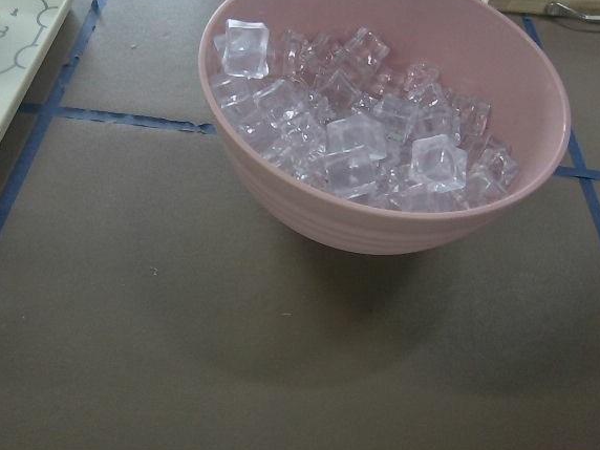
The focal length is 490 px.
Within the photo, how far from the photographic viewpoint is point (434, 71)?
1.113 ft

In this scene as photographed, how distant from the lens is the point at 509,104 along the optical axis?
1.007 feet

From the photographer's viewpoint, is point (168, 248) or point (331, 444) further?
point (168, 248)

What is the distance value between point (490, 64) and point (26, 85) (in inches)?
12.58

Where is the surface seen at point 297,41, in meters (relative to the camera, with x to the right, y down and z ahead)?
(-0.002, -0.121, 0.322)

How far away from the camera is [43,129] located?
1.101 ft

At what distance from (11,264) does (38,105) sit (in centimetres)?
13.0

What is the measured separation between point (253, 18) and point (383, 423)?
9.62 inches

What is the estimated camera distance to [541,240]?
33.3 centimetres

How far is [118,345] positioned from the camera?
260mm

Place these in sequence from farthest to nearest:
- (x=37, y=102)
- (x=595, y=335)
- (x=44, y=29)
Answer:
(x=44, y=29)
(x=37, y=102)
(x=595, y=335)

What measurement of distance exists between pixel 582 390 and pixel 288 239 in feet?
0.629

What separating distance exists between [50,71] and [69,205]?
128 mm

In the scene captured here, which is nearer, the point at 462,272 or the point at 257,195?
the point at 257,195

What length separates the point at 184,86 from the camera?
37.5 centimetres

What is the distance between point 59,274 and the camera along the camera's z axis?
0.913 ft

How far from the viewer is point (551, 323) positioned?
298 mm

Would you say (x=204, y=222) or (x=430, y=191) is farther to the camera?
(x=204, y=222)

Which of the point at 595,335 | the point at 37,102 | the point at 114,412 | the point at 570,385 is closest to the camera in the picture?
the point at 114,412

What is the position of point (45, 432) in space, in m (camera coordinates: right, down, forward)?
(-0.122, 0.100, 0.233)

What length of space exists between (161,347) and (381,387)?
121mm

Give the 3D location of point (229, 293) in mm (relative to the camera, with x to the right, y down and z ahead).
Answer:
(-41, 40, 285)

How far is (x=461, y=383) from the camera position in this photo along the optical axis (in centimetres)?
27.1
